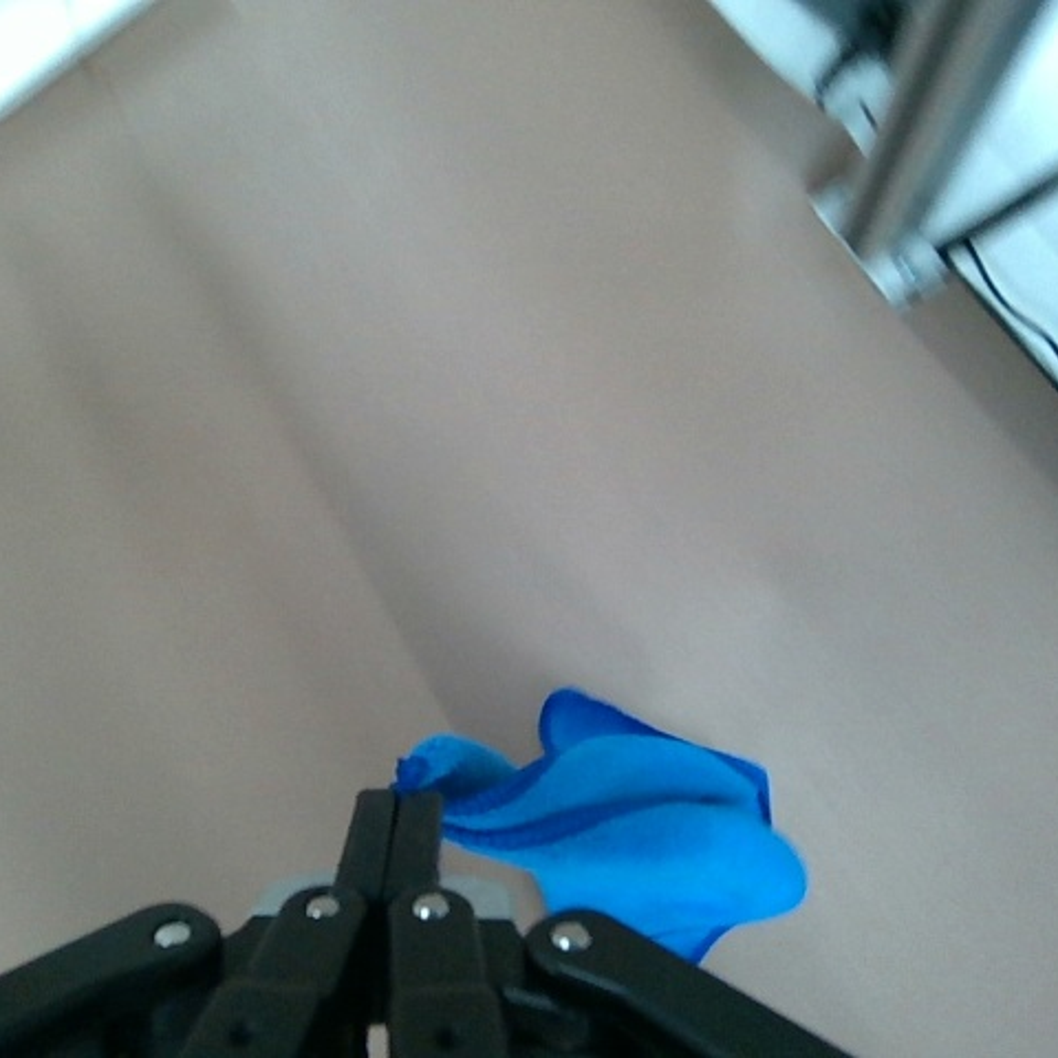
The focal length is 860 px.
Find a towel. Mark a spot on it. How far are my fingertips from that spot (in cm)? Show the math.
Where the fingertips would meet: pixel (403, 843), depth ≈ 16.4 cm
Towel: pixel (638, 825), depth ≈ 20.0 cm
Ahead = object depth − fingertip depth = 20.0 − 16.4 = 3.6 cm
Right of the fingertips ≈ 5.3 cm
Down from the fingertips ≈ 0.9 cm
Straight-line distance = √(ahead² + right² + down²) = √(3.6² + 5.3² + 0.9²) = 6.5 cm
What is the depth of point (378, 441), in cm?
56.8
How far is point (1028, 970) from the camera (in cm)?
43.0
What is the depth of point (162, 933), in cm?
10.8
